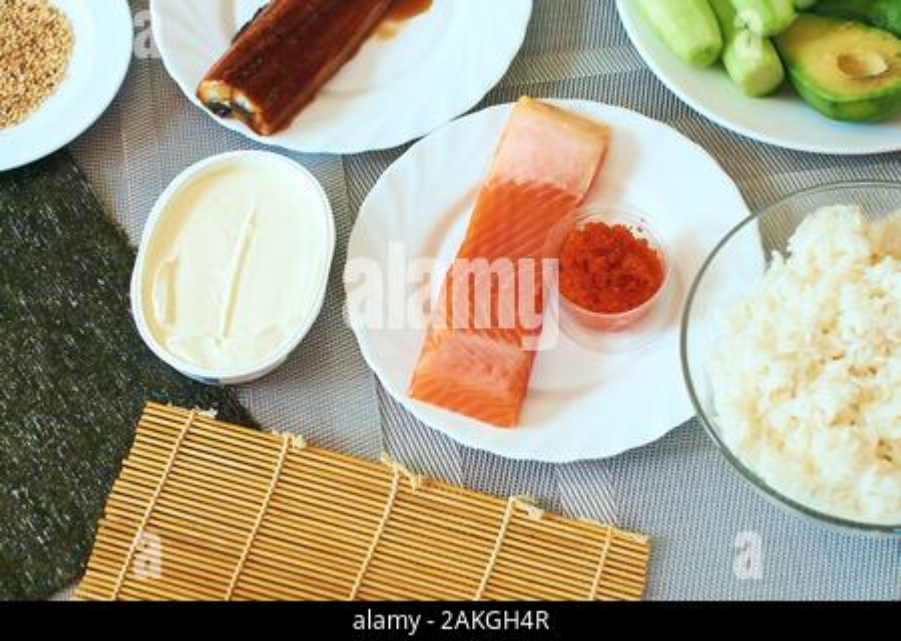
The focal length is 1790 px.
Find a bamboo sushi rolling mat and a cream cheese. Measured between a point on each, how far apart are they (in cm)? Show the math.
Bamboo sushi rolling mat: pixel (329, 529), depth ≈ 77.8 cm
Cream cheese: pixel (237, 263), depth ≈ 81.8 cm
Gap in the image plane ≈ 12.5 cm
Depth gap = 81.8 − 77.8 = 4.0 cm
Total distance = √(gap in the image plane² + depth gap²) = √(12.5² + 4.0²) = 13.1 cm
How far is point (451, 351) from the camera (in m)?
0.789
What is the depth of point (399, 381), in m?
0.792
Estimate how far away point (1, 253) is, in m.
0.837
